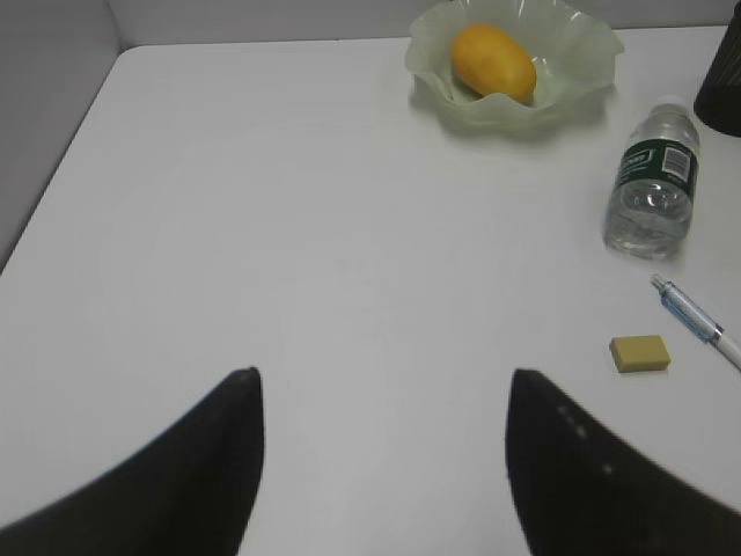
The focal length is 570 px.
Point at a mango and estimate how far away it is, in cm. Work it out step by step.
Position in the image: (494, 61)
Opposite edges: (477, 92), (513, 39)
Size in the image = √((513 - 477)² + (92 - 39)²) = 64 px
True size ≈ 6.1 cm
Distance = focal length × true size / size in the image = 570 × 6.1 / 64 = 54.3 cm
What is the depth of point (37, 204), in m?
0.515
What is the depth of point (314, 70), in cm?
64.5
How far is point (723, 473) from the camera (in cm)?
33.9
